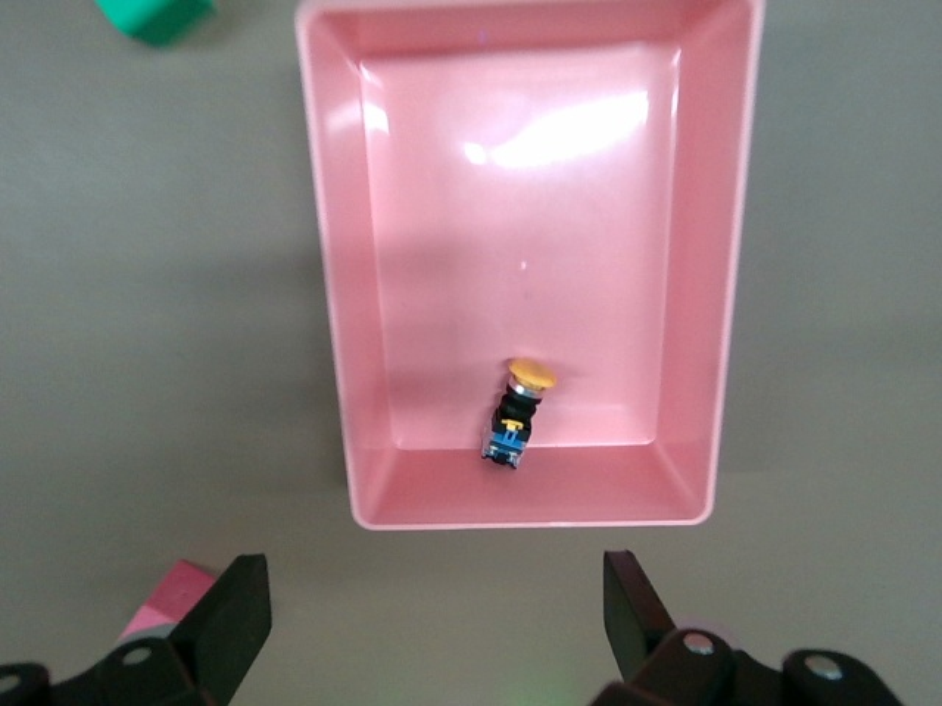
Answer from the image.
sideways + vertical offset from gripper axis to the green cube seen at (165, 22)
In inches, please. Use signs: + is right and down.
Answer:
(-7.4, -9.9)
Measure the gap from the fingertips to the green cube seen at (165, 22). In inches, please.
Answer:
15.4
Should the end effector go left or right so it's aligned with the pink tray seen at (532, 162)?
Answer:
right
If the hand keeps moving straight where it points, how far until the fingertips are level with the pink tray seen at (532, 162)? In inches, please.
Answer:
10.4
